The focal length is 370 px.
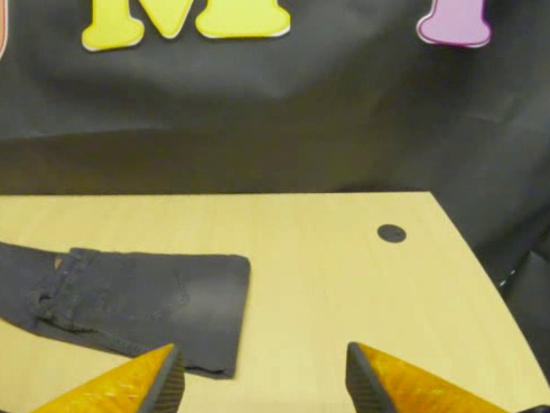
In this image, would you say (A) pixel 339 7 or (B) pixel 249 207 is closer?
(A) pixel 339 7

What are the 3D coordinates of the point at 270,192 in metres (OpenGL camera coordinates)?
(-0.009, 0.032, -0.721)

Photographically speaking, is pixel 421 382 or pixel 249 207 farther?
pixel 249 207

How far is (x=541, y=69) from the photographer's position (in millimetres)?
526

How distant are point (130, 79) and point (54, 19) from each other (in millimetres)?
215

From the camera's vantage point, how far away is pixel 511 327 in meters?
0.42

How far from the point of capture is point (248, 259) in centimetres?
55.8

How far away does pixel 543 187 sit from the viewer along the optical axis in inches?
26.59

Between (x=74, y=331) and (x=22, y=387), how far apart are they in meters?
0.13

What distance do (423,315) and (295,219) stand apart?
30.3cm

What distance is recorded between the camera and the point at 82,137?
620 mm

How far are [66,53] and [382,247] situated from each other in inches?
27.09

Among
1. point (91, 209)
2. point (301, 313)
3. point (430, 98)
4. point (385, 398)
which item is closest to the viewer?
point (385, 398)

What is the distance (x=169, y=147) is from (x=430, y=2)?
0.55 m

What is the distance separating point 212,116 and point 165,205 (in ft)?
0.76

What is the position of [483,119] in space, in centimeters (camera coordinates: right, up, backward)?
(41.0, 19.2, -60.5)

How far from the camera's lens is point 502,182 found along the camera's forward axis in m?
0.68

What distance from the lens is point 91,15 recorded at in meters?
0.48

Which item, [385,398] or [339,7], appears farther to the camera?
[339,7]

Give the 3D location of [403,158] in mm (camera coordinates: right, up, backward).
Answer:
(252, 105, -668)

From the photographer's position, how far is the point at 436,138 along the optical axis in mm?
636

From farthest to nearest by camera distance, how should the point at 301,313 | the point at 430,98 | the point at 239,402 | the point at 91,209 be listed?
the point at 91,209 → the point at 430,98 → the point at 301,313 → the point at 239,402

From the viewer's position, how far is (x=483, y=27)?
19.10 inches
